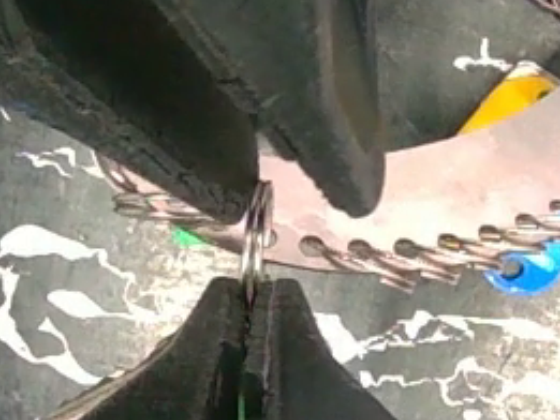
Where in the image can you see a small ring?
(252, 230)

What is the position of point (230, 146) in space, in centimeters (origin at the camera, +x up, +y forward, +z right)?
(0.9, 13.1, -0.7)

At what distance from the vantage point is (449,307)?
0.239 meters

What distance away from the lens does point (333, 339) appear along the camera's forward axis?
0.805ft

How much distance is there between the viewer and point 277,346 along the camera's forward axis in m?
0.109

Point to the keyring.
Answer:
[507, 163]

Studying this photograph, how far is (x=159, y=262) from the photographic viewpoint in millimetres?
251

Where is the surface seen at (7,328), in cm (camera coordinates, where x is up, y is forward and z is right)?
(-3.3, 26.1, -7.6)

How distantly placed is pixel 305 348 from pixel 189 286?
0.144 m

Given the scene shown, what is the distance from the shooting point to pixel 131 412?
90 mm

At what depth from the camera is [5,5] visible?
8.3 centimetres

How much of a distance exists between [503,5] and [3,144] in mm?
137

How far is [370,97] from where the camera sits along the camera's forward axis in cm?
12.3

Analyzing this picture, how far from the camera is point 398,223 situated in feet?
0.553
